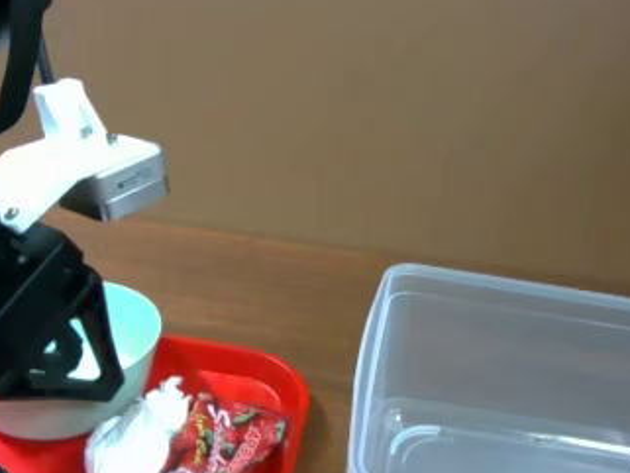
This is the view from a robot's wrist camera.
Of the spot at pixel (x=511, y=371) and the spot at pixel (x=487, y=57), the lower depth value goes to the spot at pixel (x=511, y=371).
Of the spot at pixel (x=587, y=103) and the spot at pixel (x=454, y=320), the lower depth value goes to the spot at pixel (x=454, y=320).
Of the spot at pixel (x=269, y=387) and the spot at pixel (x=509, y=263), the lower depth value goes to the spot at pixel (x=269, y=387).
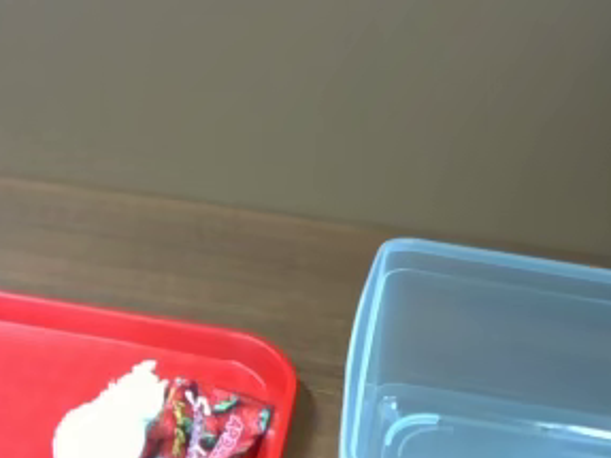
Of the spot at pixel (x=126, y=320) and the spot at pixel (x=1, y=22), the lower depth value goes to the spot at pixel (x=126, y=320).
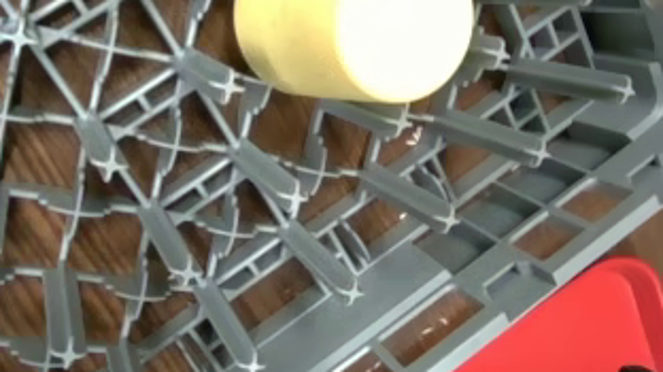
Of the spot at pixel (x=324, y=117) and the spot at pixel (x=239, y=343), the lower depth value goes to the spot at pixel (x=239, y=343).
